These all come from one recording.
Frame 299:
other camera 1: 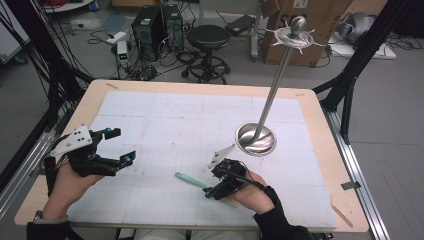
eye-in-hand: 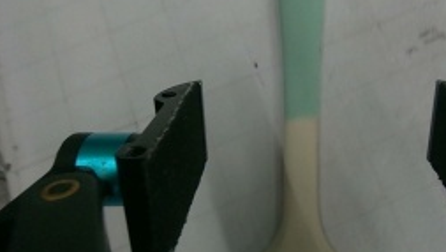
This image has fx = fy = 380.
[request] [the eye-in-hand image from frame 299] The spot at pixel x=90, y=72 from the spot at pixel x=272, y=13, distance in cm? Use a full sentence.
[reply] A straight line from the spot at pixel x=90, y=72 to the spot at pixel x=272, y=13 would be 7 centimeters long.
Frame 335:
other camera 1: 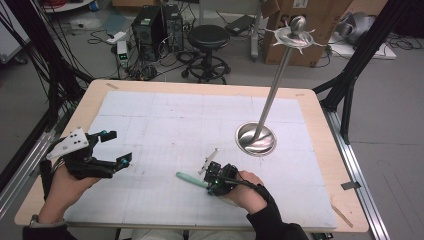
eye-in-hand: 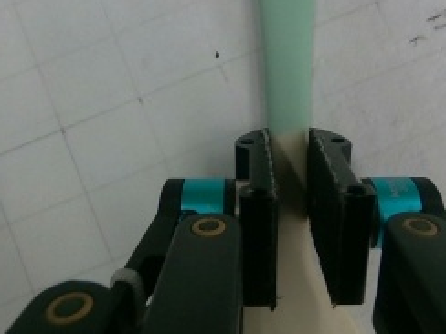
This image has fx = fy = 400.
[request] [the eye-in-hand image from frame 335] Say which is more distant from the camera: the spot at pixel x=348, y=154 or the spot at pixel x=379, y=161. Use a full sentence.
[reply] Of the spot at pixel x=348, y=154 and the spot at pixel x=379, y=161, the camera is farther from the spot at pixel x=379, y=161.
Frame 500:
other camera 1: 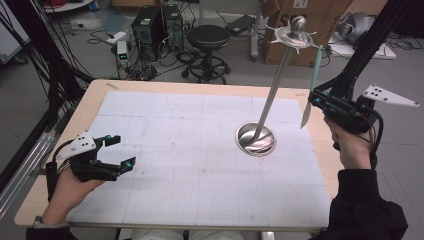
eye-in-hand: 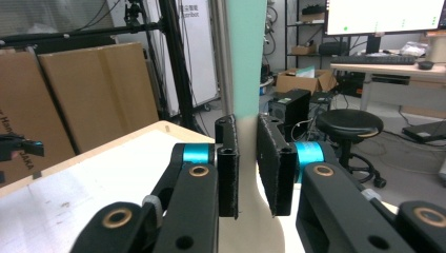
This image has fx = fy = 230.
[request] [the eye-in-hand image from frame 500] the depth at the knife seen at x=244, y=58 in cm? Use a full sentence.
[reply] The knife seen at x=244, y=58 lies at roughly 9 centimeters from the camera.
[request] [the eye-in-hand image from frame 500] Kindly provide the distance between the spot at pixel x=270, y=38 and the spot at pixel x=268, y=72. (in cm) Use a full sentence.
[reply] In the real scene, the spot at pixel x=270, y=38 and the spot at pixel x=268, y=72 are separated by 49 centimeters, point to point.
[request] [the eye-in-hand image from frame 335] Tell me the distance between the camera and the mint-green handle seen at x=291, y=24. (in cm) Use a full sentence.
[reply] The scene depth at the mint-green handle seen at x=291, y=24 is 11 centimeters.
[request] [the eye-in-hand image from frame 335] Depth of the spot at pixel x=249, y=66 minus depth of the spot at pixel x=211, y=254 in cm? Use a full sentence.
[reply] The spot at pixel x=249, y=66 is farther from the camera than the spot at pixel x=211, y=254 by 5 centimeters.
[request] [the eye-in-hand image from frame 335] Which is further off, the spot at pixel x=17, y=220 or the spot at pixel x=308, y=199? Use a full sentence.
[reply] Between the spot at pixel x=17, y=220 and the spot at pixel x=308, y=199, the greater distance from the camera belongs to the spot at pixel x=17, y=220.
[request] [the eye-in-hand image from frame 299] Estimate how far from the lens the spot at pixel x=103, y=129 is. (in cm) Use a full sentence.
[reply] Along the camera's viewing axis, the spot at pixel x=103, y=129 is 15 centimeters out.
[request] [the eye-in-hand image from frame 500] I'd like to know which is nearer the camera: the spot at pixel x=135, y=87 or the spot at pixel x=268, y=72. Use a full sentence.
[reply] Measured from the camera, the closer of the spot at pixel x=135, y=87 and the spot at pixel x=268, y=72 is the spot at pixel x=135, y=87.
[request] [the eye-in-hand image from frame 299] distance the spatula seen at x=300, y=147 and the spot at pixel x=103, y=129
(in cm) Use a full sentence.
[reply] A straight line from the spatula seen at x=300, y=147 to the spot at pixel x=103, y=129 would be 7 centimeters long.
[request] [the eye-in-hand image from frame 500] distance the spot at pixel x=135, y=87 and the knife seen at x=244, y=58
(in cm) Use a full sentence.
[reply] The knife seen at x=244, y=58 lies at a distance from the spot at pixel x=135, y=87 of about 218 centimeters.
